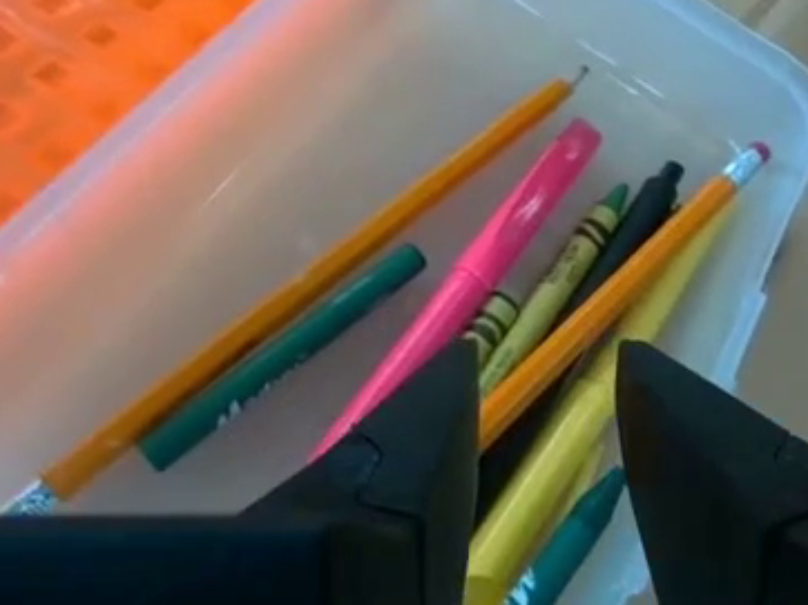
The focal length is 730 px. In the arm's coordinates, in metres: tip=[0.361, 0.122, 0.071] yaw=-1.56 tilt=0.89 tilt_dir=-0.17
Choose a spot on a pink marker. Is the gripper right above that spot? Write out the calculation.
Pink marker: pixel (492, 266)
Going straight down, the gripper lands at: (471, 483)
Offset right in the picture ~ 0.001 m
Offset up in the picture ~ 0.049 m
Picture right, in the arm's axes = (cos(yaw), sin(yaw)) = (cos(-1.56), sin(-1.56)) = (0.011, -1.000)
Picture up, in the arm's axes = (-sin(yaw), cos(yaw)) = (1.000, 0.011)
Move = offset right * picture right + offset up * picture up = 0.001 * (0.011, -1.000) + 0.049 * (1.000, 0.011) = (0.049, 0.000) m
New position = tip + move = (0.361, 0.122) + (0.049, 0.000) = (0.410, 0.122) m
Length of the move = sqrt(0.049**2 + 0.000**2) = 0.049 m
Lined up (within 0.02 m)? 0.049 >= 0.02, so no
